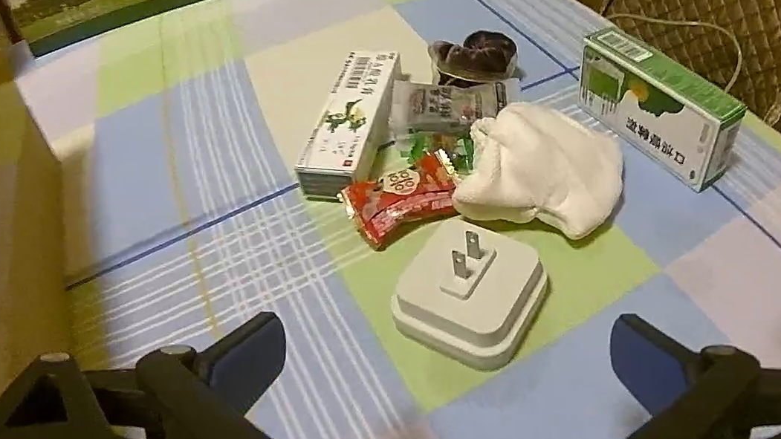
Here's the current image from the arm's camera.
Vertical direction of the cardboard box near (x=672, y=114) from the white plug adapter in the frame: up
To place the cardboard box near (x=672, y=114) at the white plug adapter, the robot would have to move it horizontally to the left in the image.
